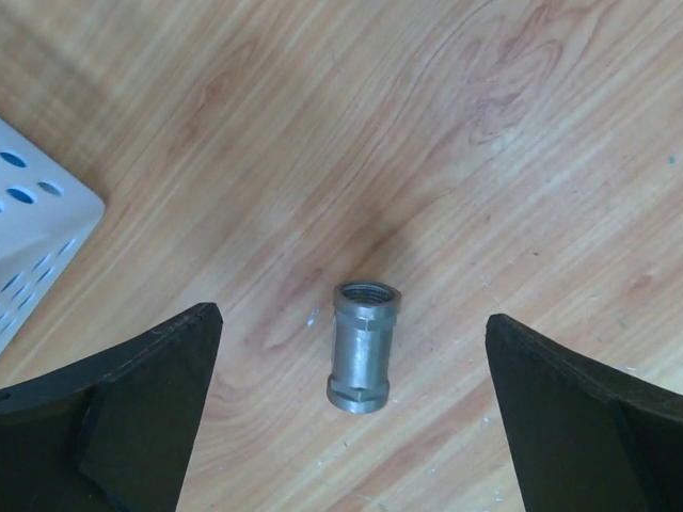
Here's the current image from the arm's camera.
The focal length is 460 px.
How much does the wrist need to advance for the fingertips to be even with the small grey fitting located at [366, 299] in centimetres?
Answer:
Roughly 1.7 cm.
